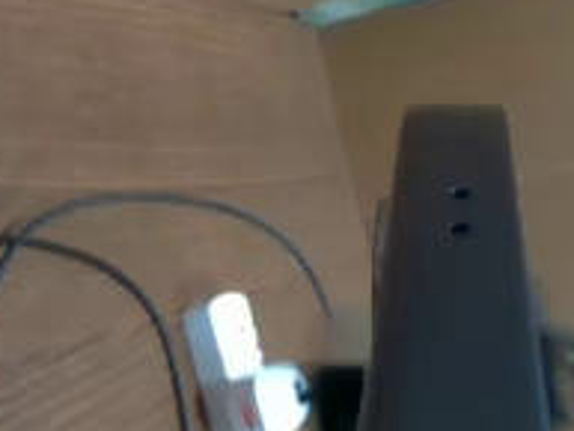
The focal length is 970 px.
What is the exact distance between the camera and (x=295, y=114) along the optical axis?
0.969 metres

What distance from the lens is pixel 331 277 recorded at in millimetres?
951

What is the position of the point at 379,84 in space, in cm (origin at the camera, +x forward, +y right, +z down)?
(104.2, 10.2, -14.0)

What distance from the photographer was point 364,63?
104.7 cm

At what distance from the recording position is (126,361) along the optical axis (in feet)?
2.060

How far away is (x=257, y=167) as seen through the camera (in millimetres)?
858

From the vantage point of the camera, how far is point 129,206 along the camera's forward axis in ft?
2.210

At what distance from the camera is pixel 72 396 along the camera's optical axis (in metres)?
0.577

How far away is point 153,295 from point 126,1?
0.717 feet

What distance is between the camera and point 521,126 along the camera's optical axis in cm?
98.3

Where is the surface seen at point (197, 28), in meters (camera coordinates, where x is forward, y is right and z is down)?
(0.825, -0.069, -0.153)

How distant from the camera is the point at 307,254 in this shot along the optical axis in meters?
0.912

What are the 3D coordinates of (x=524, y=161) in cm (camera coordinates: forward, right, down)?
(98.4, 24.8, -5.6)
